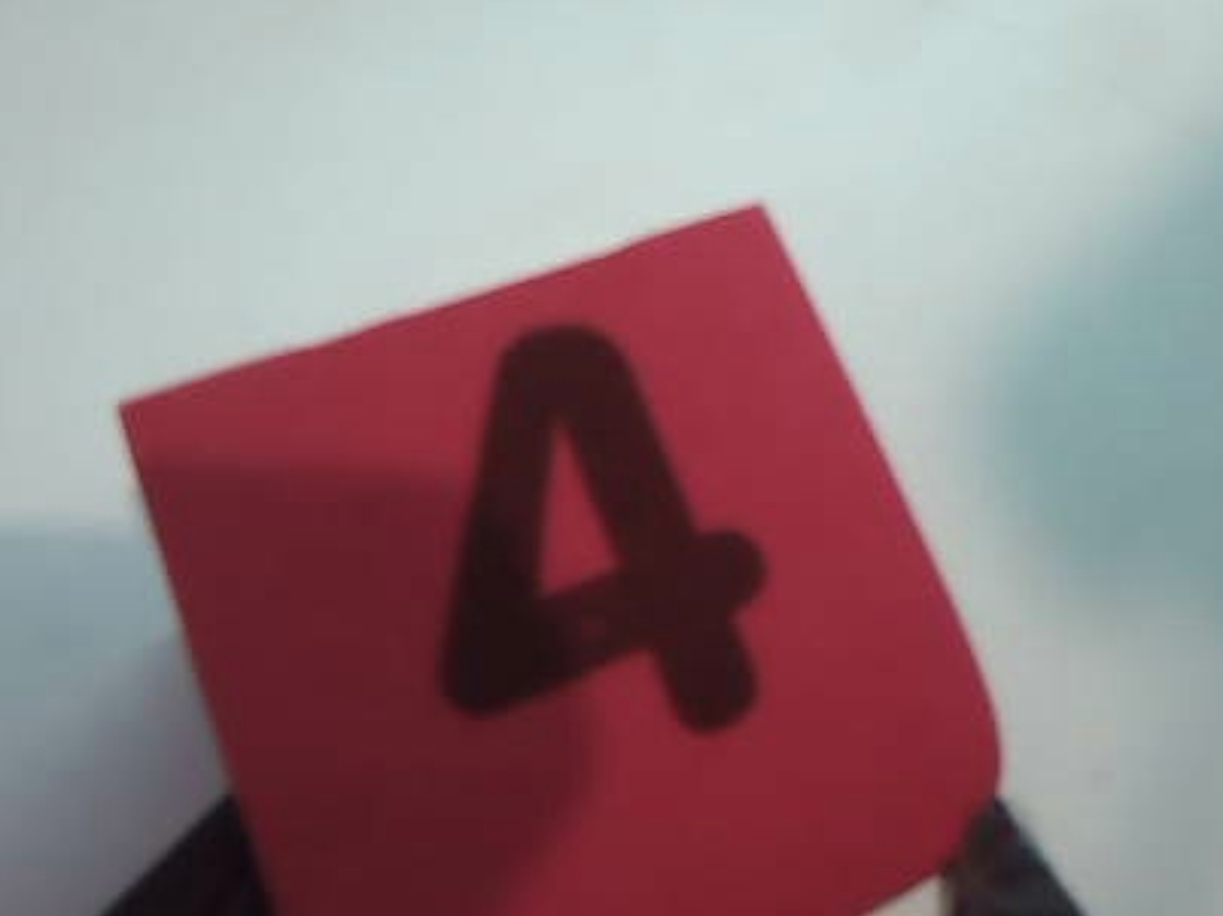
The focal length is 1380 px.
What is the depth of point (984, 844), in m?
0.088
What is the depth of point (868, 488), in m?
0.104
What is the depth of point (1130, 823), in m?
0.149
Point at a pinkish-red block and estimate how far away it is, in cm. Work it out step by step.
Pixel: (573, 591)
Edge pixels: (226, 757), (920, 540)
Span in pixels = √((920 − 226)² + (757 − 540)²) = 727 px
Actual span ≈ 4.9 cm
Distance from the camera = focal length × actual span / span in pixels = 1380 × 4.9 / 727 = 9.3 cm
